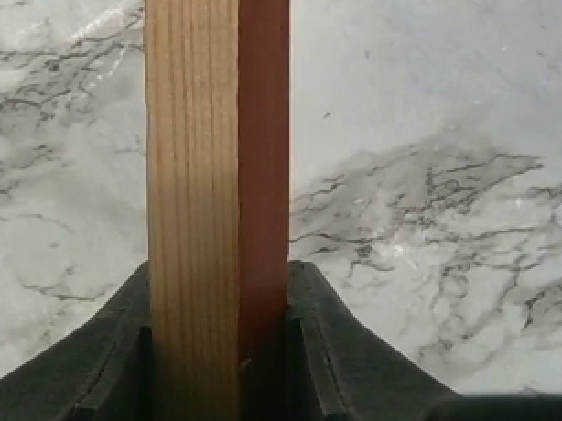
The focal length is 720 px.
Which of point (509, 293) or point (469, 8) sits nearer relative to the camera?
point (469, 8)

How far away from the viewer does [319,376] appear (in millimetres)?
87

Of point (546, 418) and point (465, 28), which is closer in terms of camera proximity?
point (546, 418)

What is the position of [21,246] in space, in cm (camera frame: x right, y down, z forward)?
(-9.2, 1.3, 25.1)

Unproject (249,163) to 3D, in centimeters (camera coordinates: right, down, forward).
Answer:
(-0.4, -0.7, 10.0)

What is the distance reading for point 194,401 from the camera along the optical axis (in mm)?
103

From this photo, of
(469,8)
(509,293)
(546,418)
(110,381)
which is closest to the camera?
(546,418)

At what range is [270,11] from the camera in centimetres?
10.3

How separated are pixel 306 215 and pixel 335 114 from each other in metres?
0.04

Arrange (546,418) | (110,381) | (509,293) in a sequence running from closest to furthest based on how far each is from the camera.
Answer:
1. (546,418)
2. (110,381)
3. (509,293)

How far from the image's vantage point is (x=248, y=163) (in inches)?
3.93

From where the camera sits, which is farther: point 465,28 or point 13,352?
point 13,352

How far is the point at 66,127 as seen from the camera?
24.2 centimetres

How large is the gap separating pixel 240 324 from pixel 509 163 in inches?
6.73

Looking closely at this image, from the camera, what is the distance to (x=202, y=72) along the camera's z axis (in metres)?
0.10

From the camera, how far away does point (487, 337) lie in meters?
0.26

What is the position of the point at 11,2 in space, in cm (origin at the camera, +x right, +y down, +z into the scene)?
(-8.9, -6.9, 23.2)

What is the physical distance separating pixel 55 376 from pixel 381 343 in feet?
0.14

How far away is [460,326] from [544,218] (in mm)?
48

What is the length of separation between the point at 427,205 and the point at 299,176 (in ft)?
0.15

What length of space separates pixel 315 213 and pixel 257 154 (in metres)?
0.15

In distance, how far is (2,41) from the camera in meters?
0.23

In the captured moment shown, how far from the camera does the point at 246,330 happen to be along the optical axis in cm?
10.3
